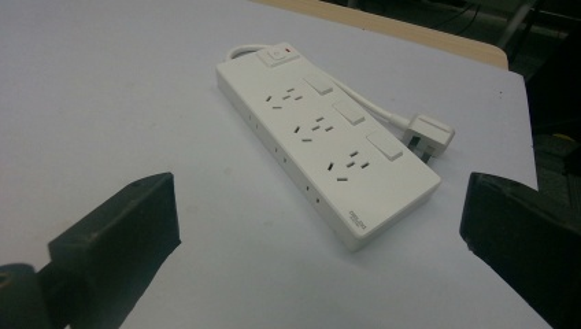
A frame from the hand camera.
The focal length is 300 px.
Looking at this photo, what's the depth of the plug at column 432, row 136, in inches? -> 9.5 in
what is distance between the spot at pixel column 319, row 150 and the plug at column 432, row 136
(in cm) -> 9.3 cm
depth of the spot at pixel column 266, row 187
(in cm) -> 23.9 cm
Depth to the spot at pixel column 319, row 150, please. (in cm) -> 23.4 cm
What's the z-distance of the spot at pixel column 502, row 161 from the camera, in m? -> 0.270 m
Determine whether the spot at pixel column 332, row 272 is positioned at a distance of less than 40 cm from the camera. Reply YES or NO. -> YES
